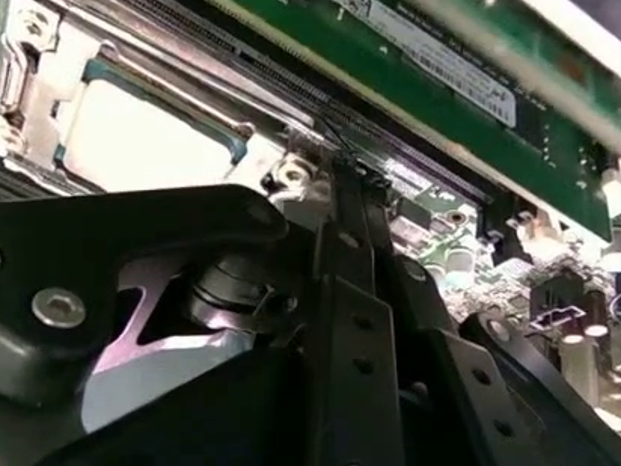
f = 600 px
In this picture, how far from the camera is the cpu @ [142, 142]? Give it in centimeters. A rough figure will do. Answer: From the lens, the cpu @ [142, 142] is about 15 cm away.
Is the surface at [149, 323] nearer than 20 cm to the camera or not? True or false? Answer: true
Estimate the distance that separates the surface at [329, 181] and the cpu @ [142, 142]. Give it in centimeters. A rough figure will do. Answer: Measured point to point, the surface at [329, 181] and the cpu @ [142, 142] are 5 cm apart.
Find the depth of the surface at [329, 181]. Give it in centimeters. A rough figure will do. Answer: Looking through the camera, the surface at [329, 181] is about 14 cm away.
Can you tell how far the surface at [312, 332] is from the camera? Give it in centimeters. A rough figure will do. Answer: The surface at [312, 332] is at a depth of 9 cm.
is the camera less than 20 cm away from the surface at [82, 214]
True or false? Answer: true
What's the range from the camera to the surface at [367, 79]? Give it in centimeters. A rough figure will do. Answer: The distance from the camera to the surface at [367, 79] is 9 cm.
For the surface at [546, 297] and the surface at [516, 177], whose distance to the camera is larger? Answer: Comparing the surface at [516, 177] and the surface at [546, 297], the more distant object is the surface at [546, 297].
